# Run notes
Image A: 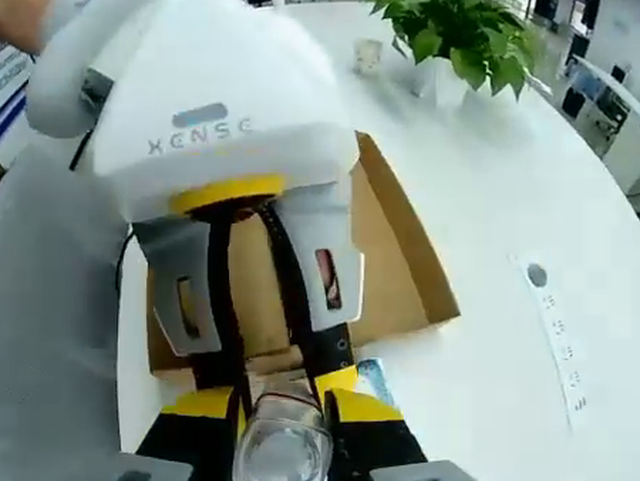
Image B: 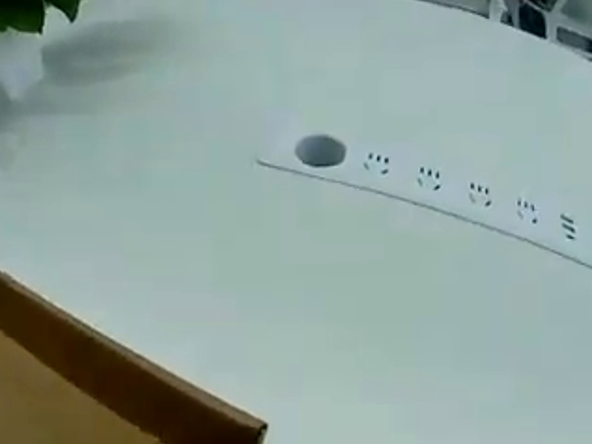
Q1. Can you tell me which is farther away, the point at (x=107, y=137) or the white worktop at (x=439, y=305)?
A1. the point at (x=107, y=137)

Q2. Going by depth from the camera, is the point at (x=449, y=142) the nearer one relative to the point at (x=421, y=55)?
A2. yes

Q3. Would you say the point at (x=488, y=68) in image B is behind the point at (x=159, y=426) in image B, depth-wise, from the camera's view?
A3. yes

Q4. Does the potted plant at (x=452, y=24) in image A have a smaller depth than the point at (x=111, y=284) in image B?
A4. no

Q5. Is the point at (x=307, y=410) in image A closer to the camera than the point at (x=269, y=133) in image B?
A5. yes

